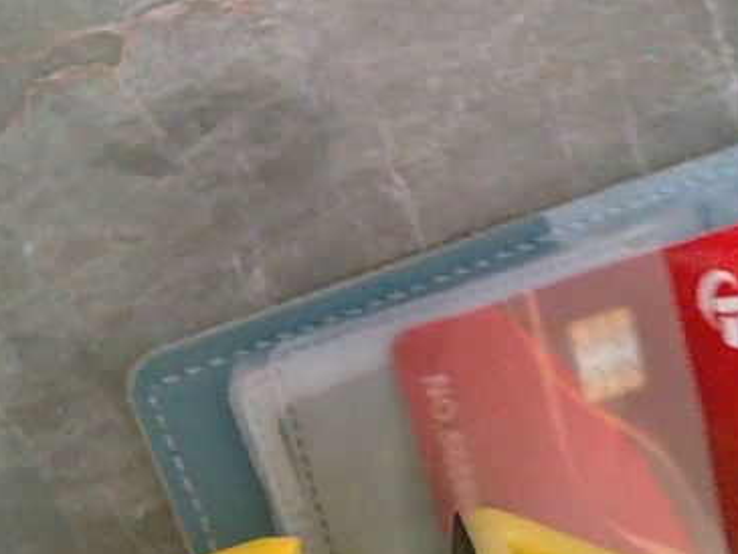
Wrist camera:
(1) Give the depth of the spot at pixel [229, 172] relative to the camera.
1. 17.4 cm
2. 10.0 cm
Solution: 2
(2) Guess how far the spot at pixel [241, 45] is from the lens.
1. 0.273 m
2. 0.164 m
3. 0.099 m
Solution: 3
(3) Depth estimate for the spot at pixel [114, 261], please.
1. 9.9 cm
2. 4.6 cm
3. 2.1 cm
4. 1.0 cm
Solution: 1
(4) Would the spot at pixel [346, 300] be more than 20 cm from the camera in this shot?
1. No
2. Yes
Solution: 1
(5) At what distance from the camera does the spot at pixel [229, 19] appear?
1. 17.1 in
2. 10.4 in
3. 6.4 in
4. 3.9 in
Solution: 4
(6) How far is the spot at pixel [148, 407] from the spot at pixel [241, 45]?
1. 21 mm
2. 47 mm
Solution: 2
